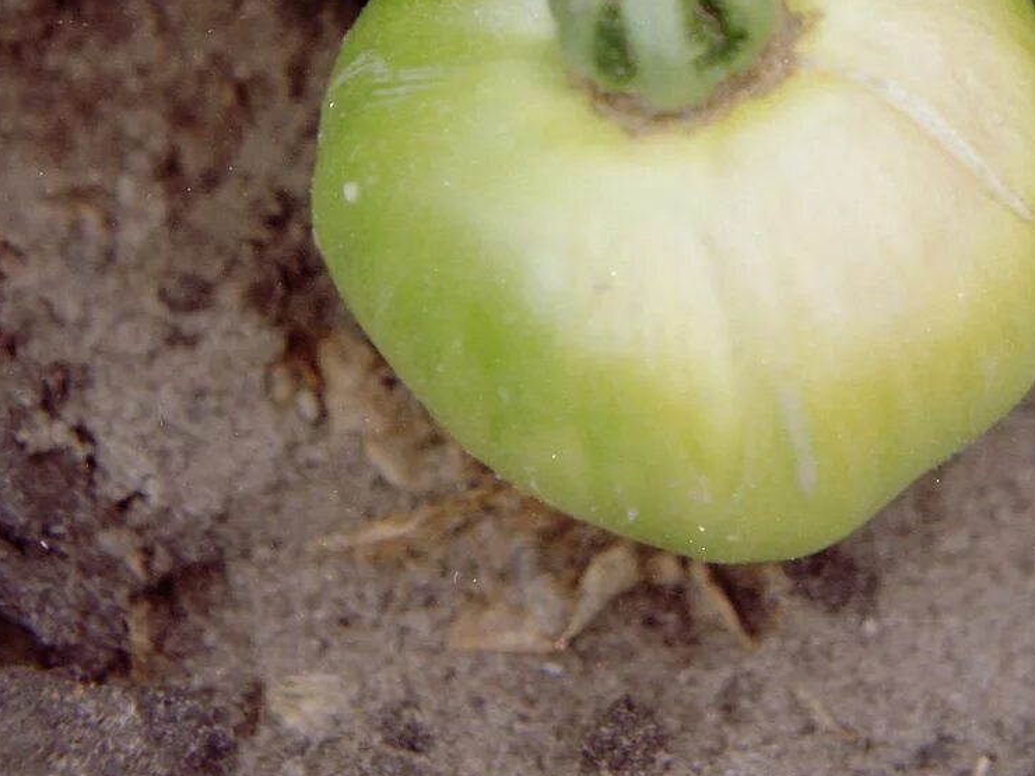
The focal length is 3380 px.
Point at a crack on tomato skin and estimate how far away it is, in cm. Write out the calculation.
Location: (934, 133)
Opposite edges: (810, 65), (1034, 213)
Apparent span = √((1034 - 810)² + (213 - 65)²) = 268 px
Actual span ≈ 2.1 cm
Distance from the camera = focal length × actual span / apparent span = 3380 × 2.1 / 268 = 26.5 cm
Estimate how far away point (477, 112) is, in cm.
26.4
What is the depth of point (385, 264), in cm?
26.7
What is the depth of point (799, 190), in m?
0.257
